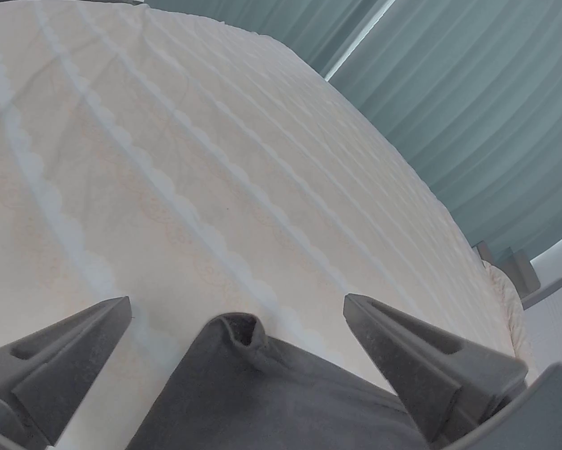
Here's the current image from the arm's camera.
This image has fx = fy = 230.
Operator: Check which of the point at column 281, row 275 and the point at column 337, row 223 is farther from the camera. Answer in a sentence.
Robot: The point at column 337, row 223, it's more distant.
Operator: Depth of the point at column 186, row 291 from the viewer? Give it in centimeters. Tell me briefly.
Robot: Maybe 13.5 centimeters.
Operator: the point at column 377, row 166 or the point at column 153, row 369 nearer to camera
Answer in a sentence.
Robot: The point at column 153, row 369 sits closer.
